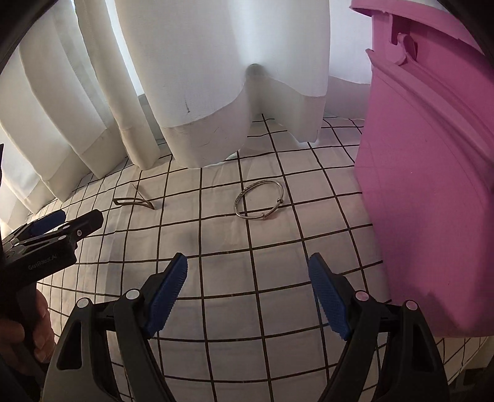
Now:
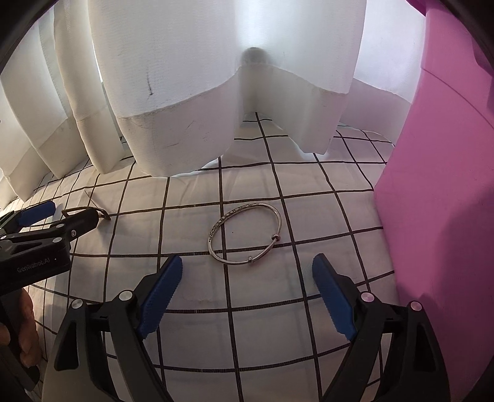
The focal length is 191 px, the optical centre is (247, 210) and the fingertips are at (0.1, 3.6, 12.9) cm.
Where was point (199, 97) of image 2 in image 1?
[220, 111]
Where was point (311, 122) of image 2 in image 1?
[301, 120]
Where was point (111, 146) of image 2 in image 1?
[151, 148]
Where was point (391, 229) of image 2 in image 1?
[368, 194]
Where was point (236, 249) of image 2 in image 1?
[253, 210]
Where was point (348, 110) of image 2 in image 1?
[335, 105]
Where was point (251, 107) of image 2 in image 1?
[257, 110]
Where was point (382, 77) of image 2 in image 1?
[359, 73]
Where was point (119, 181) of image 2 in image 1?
[161, 174]
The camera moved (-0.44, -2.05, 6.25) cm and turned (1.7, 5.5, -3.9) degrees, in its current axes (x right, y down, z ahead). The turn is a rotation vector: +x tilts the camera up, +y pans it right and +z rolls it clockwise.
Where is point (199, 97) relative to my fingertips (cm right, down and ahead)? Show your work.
In image 1: (220, 111)
Lens distortion: too large to triangulate
Estimated depth ≈ 11.2 cm
Right of the camera ≈ -3.4 cm
Down from the camera ≈ -7.8 cm
From the fingertips = (right, down, depth) - fingertips = (-3.4, -7.8, 11.2) - (0.1, 3.6, 12.9) = (-3.5, -11.4, -1.7) cm
Between the fingers? no
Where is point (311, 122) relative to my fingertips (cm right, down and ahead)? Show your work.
In image 1: (301, 120)
Lens distortion: significant, but it mostly cancels in the depth
With the camera's turn undone = (301, 120) rotated by (-1.7, -5.5, 3.9) degrees = (287, 132)
Disparity in x = 287 - 311 = -24 px
Pixels from centre = 287 - 247 = 40 px
Depth = (focal length · move right - pixels from centre · move ahead) / disparity = (191 · (-0.44) - 40 · 6.25) / (-24) = (-84.04 - 250) / (-24) = -334.04 / (-24) = 13.9 cm
Right of the camera ≈ 5.3 cm
Down from the camera ≈ -7.2 cm
From the fingertips = (right, down, depth) - fingertips = (5.3, -7.2, 13.9) - (0.1, 3.6, 12.9) = (5.2, -10.8, 1.0) cm
Between the fingers? no
